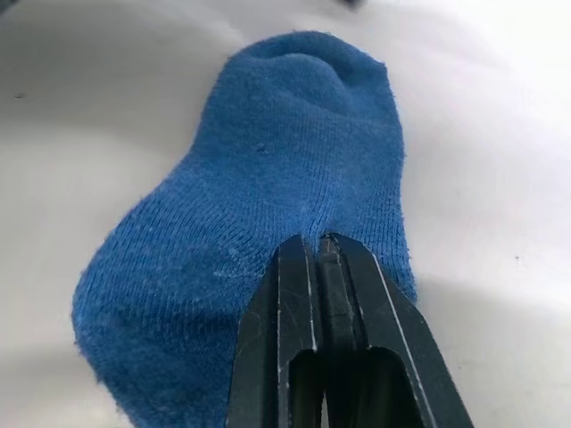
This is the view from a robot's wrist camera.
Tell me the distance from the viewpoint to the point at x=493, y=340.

10.0cm

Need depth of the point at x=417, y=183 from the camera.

12.8cm

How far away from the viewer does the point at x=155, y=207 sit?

9.2cm

